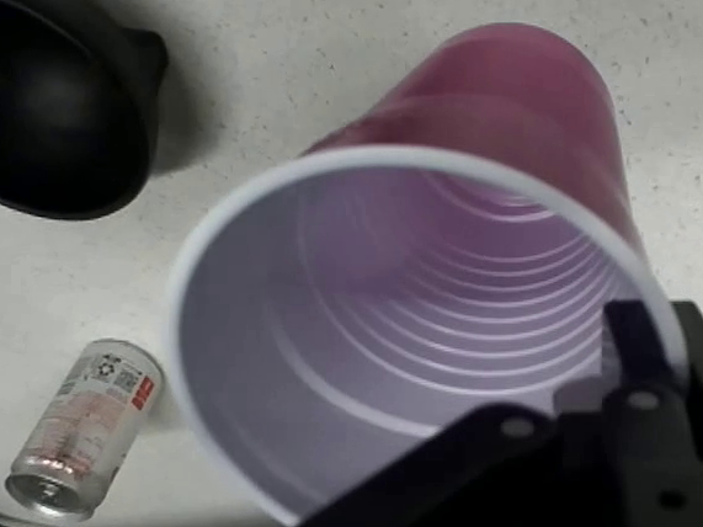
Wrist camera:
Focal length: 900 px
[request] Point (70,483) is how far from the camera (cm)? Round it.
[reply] About 56cm.
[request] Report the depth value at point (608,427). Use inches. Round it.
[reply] Depth: 5in.
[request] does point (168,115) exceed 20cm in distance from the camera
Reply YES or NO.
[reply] YES
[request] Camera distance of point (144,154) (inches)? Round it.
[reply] About 16in from the camera.
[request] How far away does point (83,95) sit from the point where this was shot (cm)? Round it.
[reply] Somewhere near 47cm.
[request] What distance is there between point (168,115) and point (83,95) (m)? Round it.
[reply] roughly 0.04m
